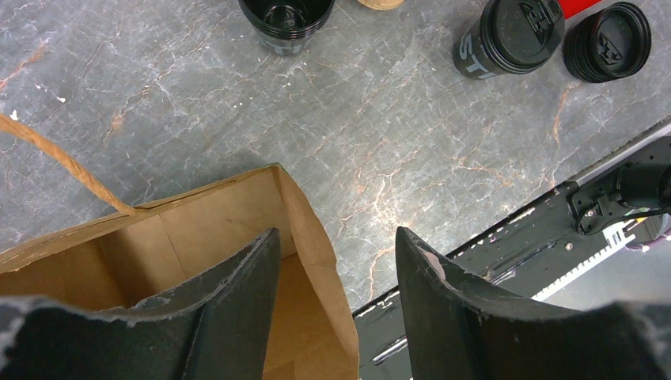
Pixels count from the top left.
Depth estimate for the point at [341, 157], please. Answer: 16.7in
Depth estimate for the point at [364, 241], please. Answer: 17.1in
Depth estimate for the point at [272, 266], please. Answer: 5.1in
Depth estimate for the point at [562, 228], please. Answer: 19.3in
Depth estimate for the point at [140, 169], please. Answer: 15.0in
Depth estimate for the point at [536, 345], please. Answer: 1.8in
